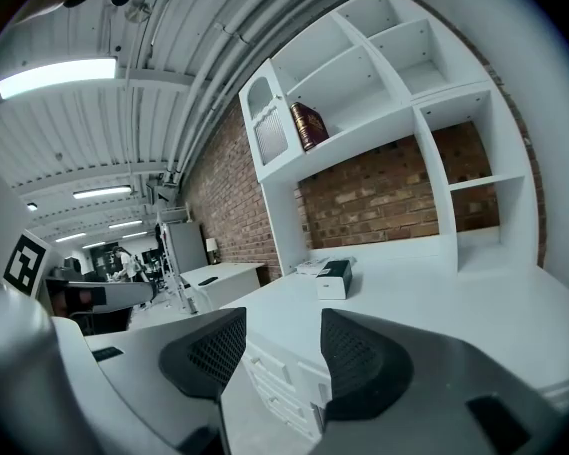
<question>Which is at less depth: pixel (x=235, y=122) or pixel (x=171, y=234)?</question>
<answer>Pixel (x=235, y=122).</answer>
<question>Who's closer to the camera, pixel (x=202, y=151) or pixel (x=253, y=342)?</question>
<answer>Pixel (x=253, y=342).</answer>
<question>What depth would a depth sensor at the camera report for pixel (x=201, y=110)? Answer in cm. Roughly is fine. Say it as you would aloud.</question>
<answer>One hundred thirty-five centimetres.</answer>
